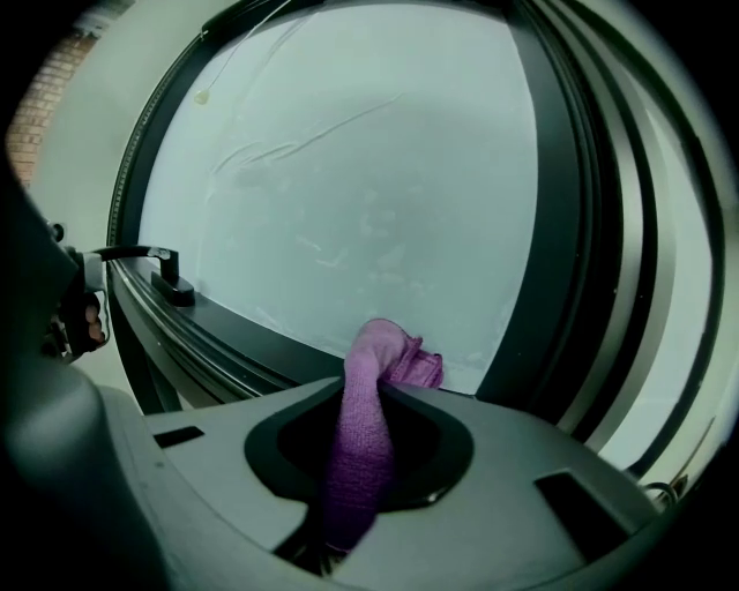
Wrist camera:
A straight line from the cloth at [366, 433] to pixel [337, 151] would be 8.5 in long.
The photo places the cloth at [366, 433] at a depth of 2.8 in.
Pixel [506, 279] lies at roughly 5.1 in from the camera.
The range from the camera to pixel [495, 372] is 5.5 in.
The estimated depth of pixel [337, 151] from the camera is 5.4 in.
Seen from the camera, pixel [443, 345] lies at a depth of 5.8 in.
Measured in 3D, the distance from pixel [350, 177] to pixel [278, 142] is 4.1 in.
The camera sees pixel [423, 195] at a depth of 5.2 in.
